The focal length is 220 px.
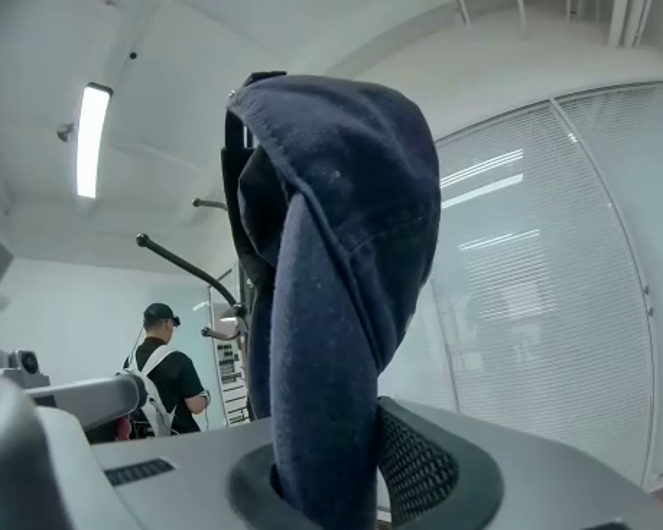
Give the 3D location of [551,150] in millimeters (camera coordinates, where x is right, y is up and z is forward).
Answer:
(1009, 611, 686)

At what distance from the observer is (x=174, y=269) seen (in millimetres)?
2502

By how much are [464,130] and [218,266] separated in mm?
2655

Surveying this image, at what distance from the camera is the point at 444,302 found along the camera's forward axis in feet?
3.185

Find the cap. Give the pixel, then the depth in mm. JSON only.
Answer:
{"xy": [335, 262], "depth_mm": 75}

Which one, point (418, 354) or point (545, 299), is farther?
point (418, 354)

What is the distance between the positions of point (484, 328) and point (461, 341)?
13.0 cm

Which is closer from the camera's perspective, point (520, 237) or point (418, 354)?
point (520, 237)

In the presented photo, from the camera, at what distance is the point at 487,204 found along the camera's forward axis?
0.887m

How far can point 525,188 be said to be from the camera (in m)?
0.769

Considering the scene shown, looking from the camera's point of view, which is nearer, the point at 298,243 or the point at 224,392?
the point at 298,243

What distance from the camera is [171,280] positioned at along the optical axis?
2429 millimetres

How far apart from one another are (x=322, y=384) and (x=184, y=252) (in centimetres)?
327.0

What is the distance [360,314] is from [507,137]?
1.345 m

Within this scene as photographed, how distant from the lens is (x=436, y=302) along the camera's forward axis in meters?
0.995

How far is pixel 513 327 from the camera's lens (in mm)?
733

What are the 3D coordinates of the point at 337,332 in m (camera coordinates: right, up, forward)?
(0.002, -0.022, 0.070)

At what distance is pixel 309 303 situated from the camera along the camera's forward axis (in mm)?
68
